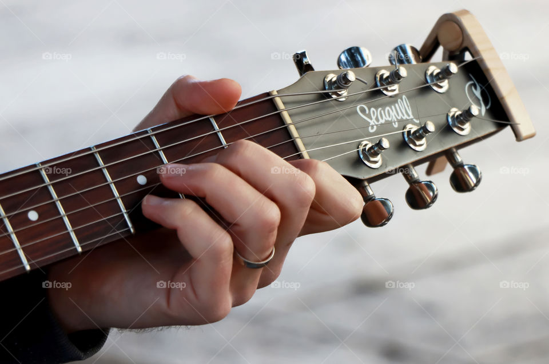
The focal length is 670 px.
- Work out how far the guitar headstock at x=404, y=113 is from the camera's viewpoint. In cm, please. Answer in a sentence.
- The distance between the lens and the guitar headstock at x=404, y=113 is 39.6 centimeters.
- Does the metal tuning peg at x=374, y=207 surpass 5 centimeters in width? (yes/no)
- no
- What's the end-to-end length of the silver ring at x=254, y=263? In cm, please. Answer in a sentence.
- The estimated length of the silver ring at x=254, y=263 is 1.8 centimeters.
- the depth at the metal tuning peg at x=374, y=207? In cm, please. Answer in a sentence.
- The estimated depth of the metal tuning peg at x=374, y=207 from the camera is 37.9 centimeters.
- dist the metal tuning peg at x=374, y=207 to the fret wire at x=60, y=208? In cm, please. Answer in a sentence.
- The fret wire at x=60, y=208 lies at a distance from the metal tuning peg at x=374, y=207 of about 17.0 centimeters.
